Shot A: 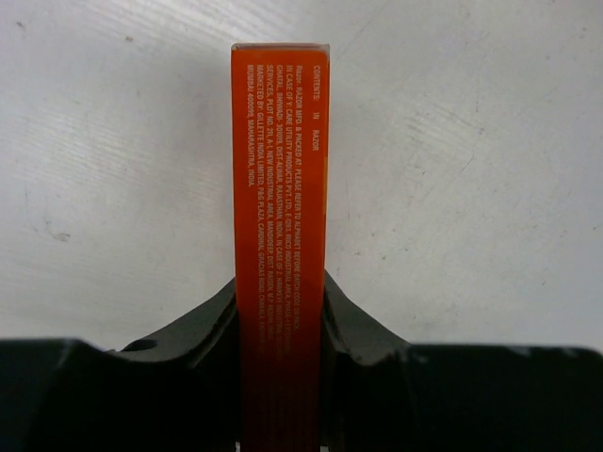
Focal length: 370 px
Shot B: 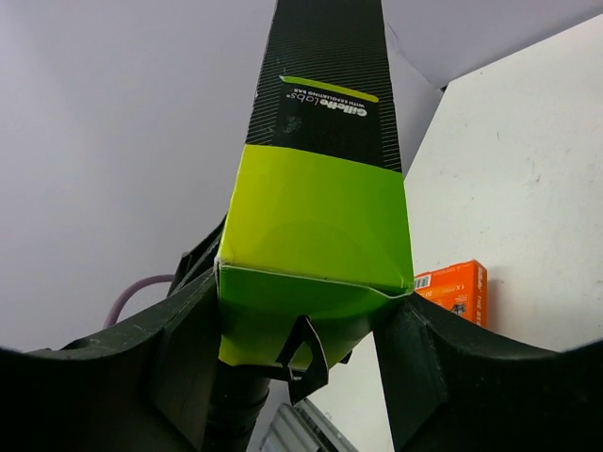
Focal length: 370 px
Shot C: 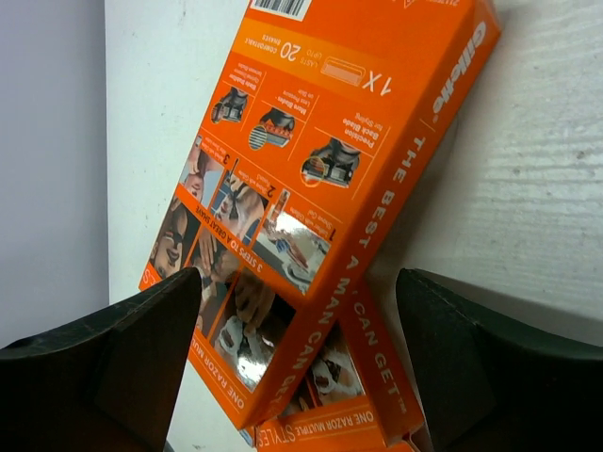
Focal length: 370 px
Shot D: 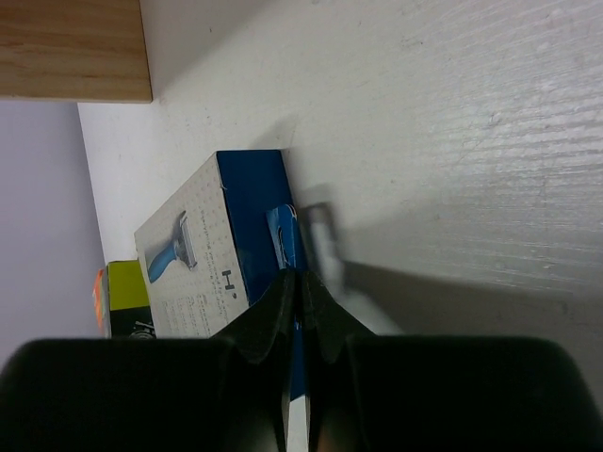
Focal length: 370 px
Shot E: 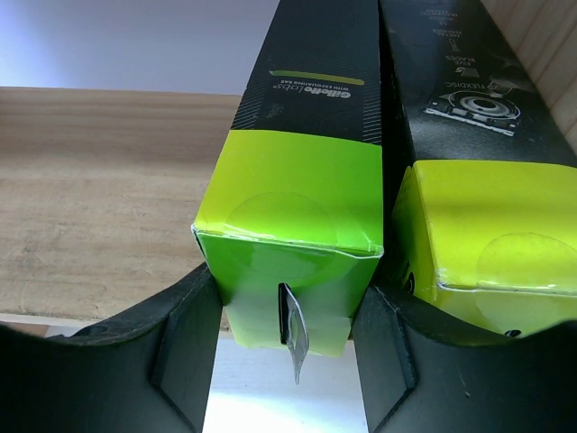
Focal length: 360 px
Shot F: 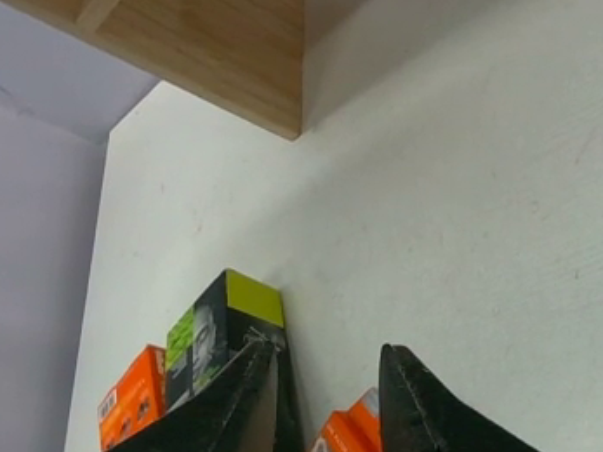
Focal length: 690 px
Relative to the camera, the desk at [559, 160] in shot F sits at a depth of 398mm.
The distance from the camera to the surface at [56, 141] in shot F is 1045mm.
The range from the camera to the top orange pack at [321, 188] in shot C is 128mm.
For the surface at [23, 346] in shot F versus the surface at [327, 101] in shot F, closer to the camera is the surface at [327, 101] in shot F.
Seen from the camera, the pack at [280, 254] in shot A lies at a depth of 98mm.
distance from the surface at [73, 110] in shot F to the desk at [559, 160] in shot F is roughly 803mm
